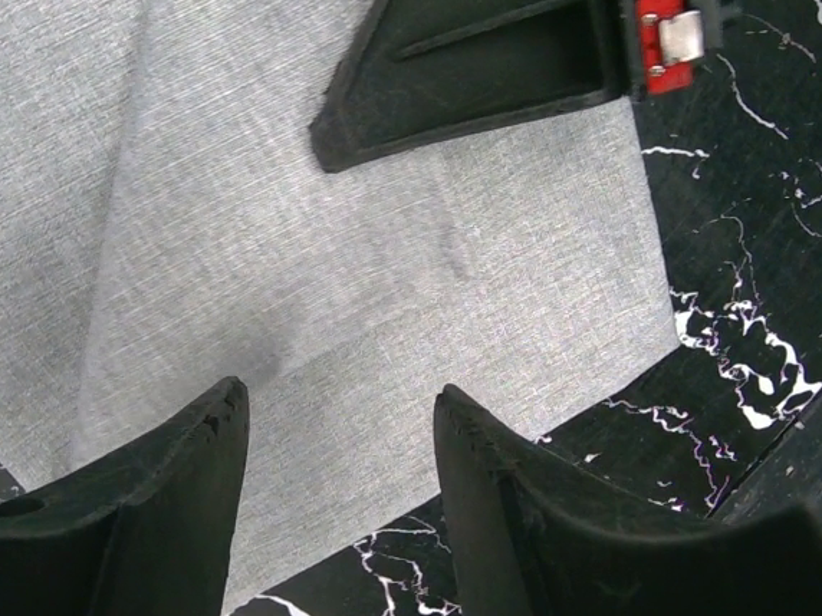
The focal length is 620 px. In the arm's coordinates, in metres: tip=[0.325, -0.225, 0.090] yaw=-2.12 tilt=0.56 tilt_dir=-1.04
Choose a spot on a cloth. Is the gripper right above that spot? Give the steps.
Cloth: pixel (30, 158)
Spot straight below the gripper: (281, 292)
Gap right in the image ≈ -0.071 m
Gap up in the image ≈ 0.048 m
Image right, in the arm's axes = (cos(yaw), sin(yaw)) = (cos(-2.12), sin(-2.12)) = (-0.522, -0.853)
Image up, in the arm's axes = (-sin(yaw), cos(yaw)) = (0.853, -0.522)
Move = gap right × image right + gap up × image up = -0.071 × (-0.522, -0.853) + 0.048 × (0.853, -0.522) = (0.078, 0.036) m
Goal = tip + move = (0.325, -0.225) + (0.078, 0.036) = (0.403, -0.189) m
Length of the move = √(0.078² + 0.036²) = 0.086 m
Lined up (within 0.02 m)? 0.086 ≥ 0.02, so no
